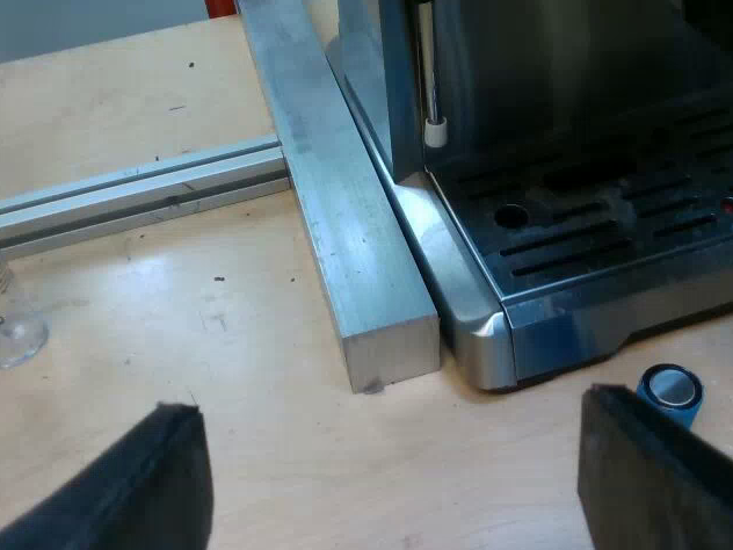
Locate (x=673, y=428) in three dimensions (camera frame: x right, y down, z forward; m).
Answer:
(0.043, 0.021, 0.098)

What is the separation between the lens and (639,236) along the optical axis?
36.7 centimetres

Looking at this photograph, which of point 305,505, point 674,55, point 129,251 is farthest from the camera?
point 129,251

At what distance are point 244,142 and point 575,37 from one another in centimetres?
23.3

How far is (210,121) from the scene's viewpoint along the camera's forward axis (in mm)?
572

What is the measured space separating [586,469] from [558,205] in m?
0.289

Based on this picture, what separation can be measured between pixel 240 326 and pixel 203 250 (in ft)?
0.248

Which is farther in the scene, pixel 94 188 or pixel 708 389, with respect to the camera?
pixel 94 188

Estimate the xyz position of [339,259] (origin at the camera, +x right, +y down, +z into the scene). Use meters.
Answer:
(-0.015, -0.009, 0.384)

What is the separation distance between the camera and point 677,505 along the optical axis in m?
0.086

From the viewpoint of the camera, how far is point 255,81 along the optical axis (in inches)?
23.87

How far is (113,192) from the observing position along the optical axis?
0.483 m

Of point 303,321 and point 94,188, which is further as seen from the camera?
point 94,188

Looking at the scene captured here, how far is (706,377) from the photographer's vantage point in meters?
0.370

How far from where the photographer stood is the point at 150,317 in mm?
437

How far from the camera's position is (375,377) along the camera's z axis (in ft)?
1.237

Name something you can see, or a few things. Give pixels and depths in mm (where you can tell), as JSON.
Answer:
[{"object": "thick aluminium bar", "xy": [333, 216], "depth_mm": 408}, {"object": "espresso machine", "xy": [553, 228], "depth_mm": 376}, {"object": "blue tamper", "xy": [670, 392], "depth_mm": 288}, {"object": "measuring glass", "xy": [14, 332]}]

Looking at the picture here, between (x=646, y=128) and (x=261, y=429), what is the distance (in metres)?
0.286
